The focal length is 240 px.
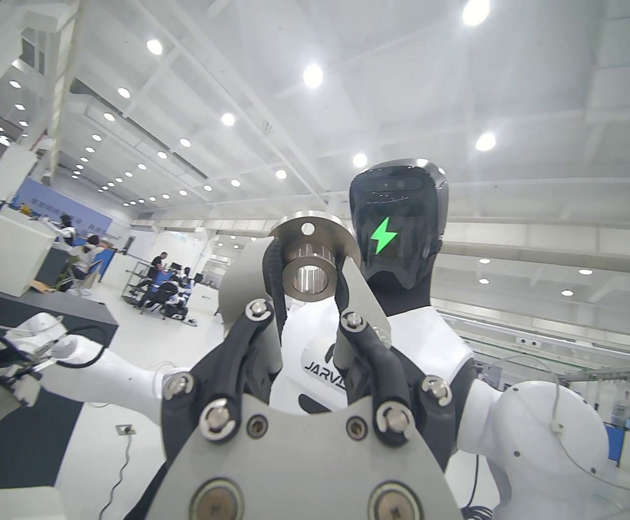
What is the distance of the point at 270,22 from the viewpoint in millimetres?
2755

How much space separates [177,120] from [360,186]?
5.804 m

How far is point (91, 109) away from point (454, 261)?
28.867 ft

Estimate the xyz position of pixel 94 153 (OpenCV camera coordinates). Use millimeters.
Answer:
(-5872, -3028, 6119)

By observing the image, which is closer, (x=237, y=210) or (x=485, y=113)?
(x=485, y=113)

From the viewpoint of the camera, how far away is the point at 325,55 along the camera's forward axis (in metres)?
2.949

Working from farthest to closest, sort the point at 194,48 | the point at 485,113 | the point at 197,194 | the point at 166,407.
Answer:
the point at 197,194
the point at 194,48
the point at 485,113
the point at 166,407

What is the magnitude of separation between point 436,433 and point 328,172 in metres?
5.119

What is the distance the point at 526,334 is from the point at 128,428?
775.9 centimetres

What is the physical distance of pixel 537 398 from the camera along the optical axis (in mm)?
254

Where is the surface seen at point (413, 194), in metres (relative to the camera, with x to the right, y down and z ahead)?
(0.164, -0.105, 0.357)

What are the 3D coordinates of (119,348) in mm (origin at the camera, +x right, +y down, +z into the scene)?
(-2439, 1111, 2936)

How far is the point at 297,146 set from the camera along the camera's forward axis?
4184 mm

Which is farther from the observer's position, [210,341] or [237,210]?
[237,210]

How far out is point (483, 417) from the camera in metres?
0.273

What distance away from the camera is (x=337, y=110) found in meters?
3.595

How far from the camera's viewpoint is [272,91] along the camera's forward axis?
3563 millimetres

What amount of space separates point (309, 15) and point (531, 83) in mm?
2795

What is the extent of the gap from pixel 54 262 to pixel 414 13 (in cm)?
503.7

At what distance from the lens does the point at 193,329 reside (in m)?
4.988

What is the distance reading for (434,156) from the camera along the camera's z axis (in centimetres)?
378.5

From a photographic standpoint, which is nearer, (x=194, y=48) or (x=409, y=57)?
(x=409, y=57)

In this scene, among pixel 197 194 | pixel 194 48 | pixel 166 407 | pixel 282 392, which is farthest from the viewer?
pixel 197 194
